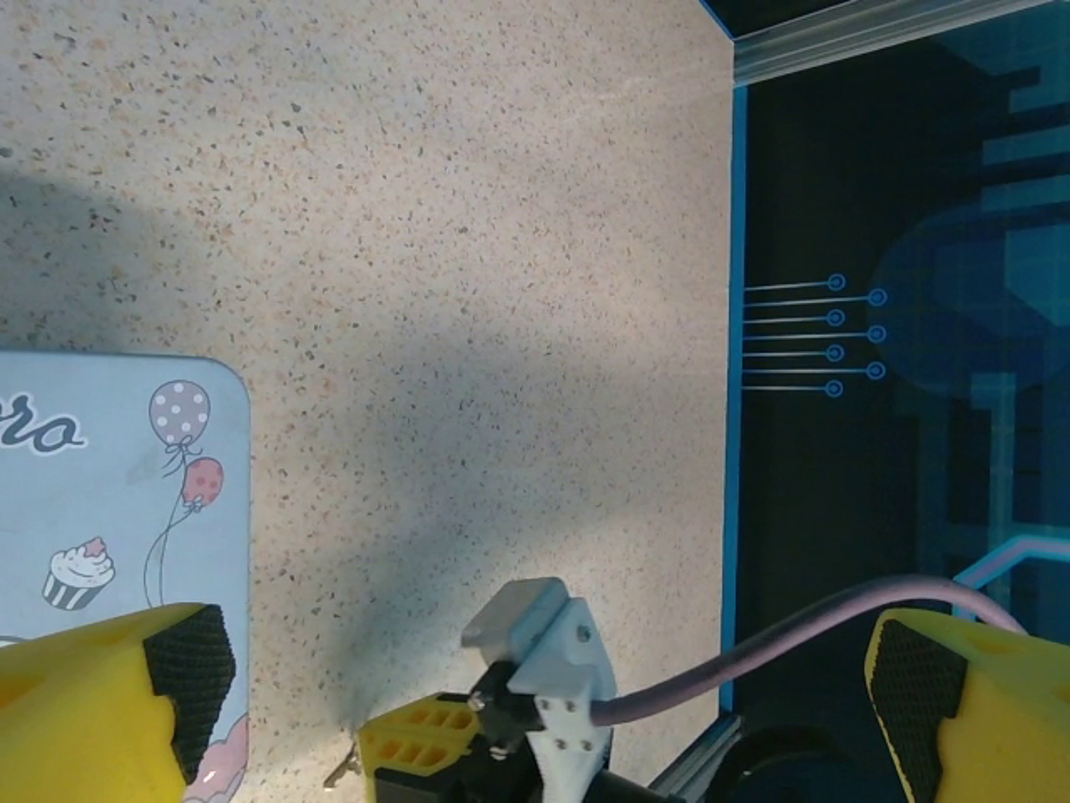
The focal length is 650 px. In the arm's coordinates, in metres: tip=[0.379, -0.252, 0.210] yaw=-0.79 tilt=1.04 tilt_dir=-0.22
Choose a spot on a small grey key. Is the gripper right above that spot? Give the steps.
Small grey key: at (346, 768)
Spot straight below the gripper: (154, 538)
Offset right in the picture ≈ 0.119 m
Offset up in the picture ≈ -0.136 m
Picture right, in the arm's axes = (cos(yaw), sin(yaw)) = (cos(-0.79), sin(-0.79)) = (0.704, -0.710)
Picture up, in the arm's axes = (-sin(yaw), cos(yaw)) = (0.710, 0.704)
Move = offset right × picture right + offset up × picture up = 0.119 × (0.704, -0.710) + (-0.136) × (0.710, 0.704) = (-0.013, -0.180) m
New position = tip + move = (0.379, -0.252) + (-0.013, -0.180) = (0.366, -0.432) m
Distance to move = √((-0.013)² + (-0.180)²) = 0.180 m
Lined up (within 0.02 m)? 0.180 ≥ 0.02, so no
